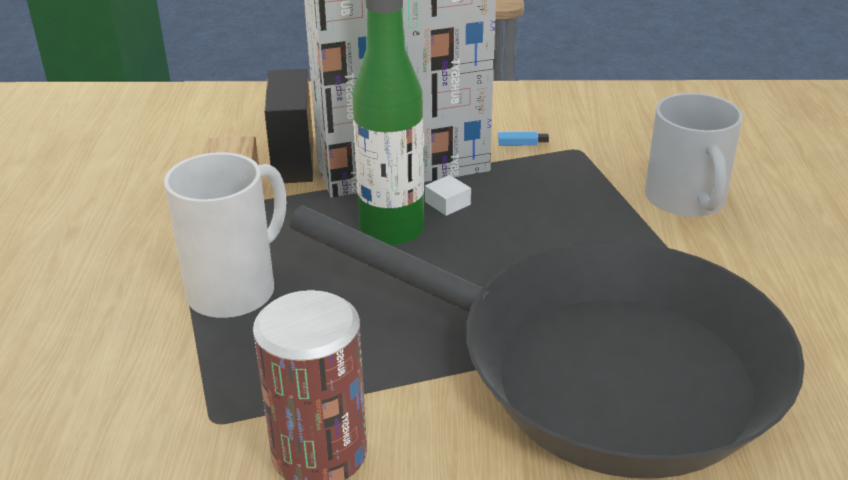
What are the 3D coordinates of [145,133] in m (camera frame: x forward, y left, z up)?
(1.068, 0.303, 0.116)

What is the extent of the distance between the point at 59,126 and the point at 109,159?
0.105 m

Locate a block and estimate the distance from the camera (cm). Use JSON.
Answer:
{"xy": [447, 195], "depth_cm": 92.3}

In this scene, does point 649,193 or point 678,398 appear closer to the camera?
point 678,398

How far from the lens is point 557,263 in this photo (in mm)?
804

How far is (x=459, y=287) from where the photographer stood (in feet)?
2.493

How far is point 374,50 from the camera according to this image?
2.623 feet

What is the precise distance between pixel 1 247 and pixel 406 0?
429mm

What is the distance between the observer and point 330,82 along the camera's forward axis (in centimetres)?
88.7

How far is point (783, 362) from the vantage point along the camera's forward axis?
707 millimetres

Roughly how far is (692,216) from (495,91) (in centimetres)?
31.6

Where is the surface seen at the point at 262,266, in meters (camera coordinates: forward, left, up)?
(0.802, 0.132, -0.022)

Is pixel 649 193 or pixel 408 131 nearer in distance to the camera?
pixel 408 131

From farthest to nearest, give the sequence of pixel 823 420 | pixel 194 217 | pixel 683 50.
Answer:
1. pixel 683 50
2. pixel 194 217
3. pixel 823 420

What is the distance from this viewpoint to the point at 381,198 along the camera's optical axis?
2.826 ft

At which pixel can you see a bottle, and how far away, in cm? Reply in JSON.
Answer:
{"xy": [388, 131], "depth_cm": 82.3}

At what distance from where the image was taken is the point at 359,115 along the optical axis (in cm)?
82.7

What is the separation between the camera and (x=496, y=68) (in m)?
2.756

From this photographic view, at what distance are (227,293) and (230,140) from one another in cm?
21.6
